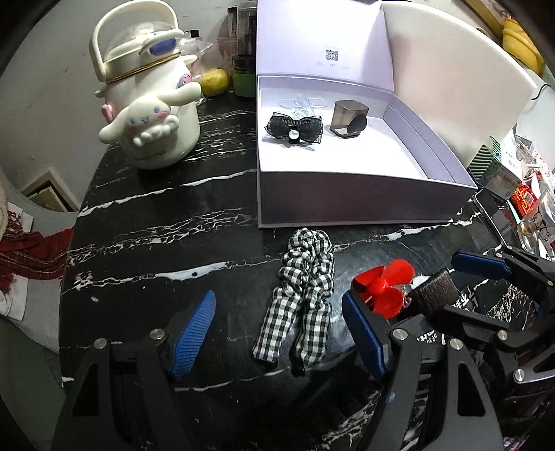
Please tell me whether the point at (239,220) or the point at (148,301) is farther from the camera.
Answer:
point at (239,220)
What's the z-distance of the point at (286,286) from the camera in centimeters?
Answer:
12.4
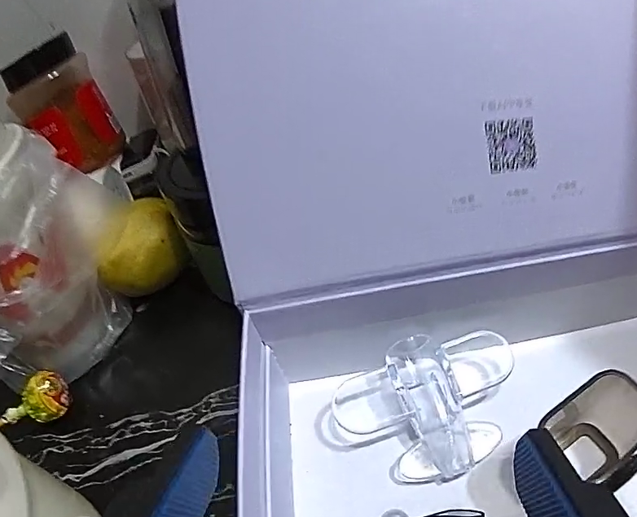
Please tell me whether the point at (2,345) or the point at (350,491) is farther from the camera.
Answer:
point at (2,345)
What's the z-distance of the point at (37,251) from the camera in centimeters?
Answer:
21.9
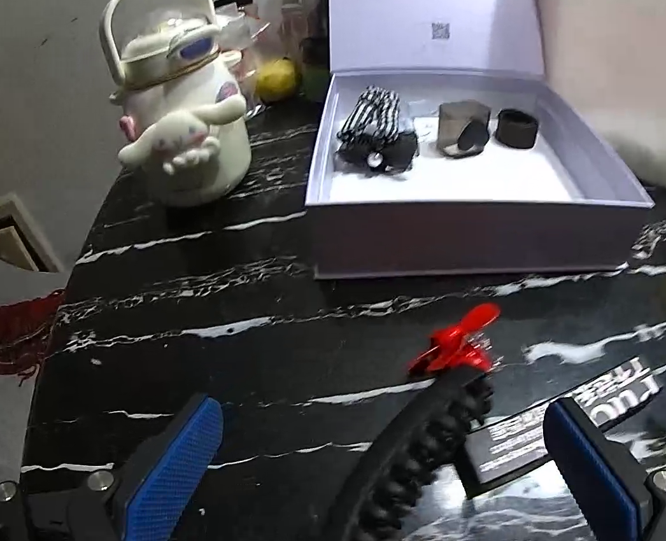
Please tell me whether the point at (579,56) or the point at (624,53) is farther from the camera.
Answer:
point at (579,56)
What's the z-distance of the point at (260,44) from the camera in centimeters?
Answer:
39.7
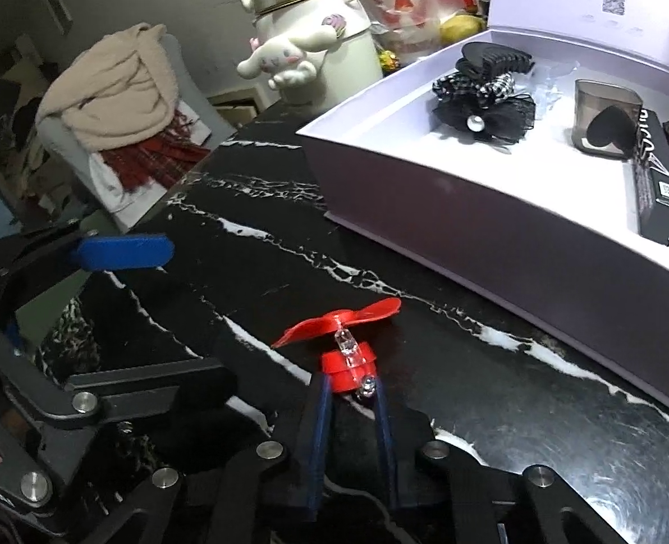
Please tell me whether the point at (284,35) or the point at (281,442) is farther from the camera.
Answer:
point at (284,35)
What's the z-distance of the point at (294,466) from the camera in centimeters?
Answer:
7.3
